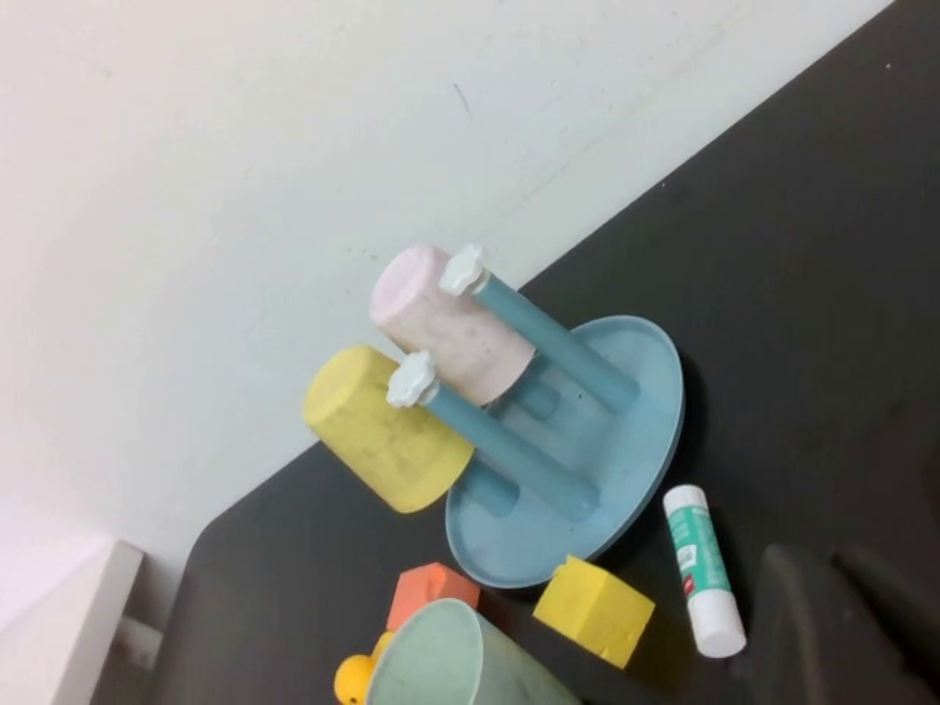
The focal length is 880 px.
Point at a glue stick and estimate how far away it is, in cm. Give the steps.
Location: (701, 567)
Edge pixels: (680, 578), (724, 565)
Span in pixels = √((724 - 680)² + (578 - 565)²) = 46 px
Physical span ≈ 1.7 cm
Depth = focal length · physical span / span in pixels = 880 · 1.7 / 46 = 32.5 cm
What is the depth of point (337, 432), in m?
0.408
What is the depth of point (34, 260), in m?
0.567
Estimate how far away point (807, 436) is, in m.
0.353
